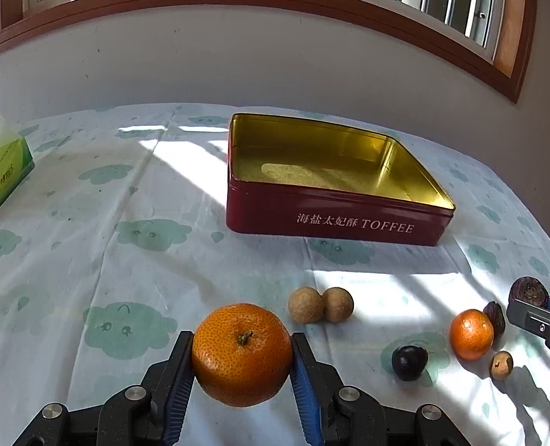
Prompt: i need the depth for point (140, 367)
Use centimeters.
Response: 14.1cm

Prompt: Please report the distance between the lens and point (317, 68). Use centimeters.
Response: 59.5cm

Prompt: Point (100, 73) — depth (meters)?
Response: 0.531m

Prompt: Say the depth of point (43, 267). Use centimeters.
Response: 18.0cm

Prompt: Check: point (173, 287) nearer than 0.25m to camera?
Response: yep

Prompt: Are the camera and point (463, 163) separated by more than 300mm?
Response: yep

